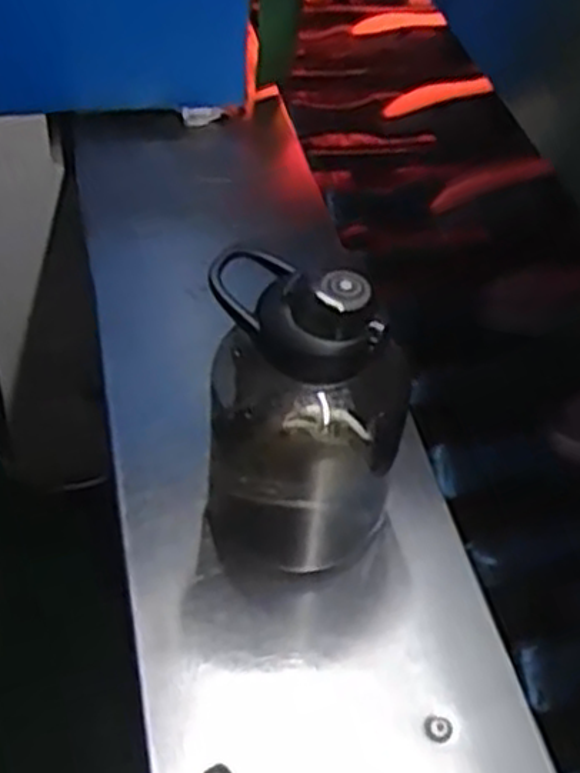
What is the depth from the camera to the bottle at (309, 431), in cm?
62.5
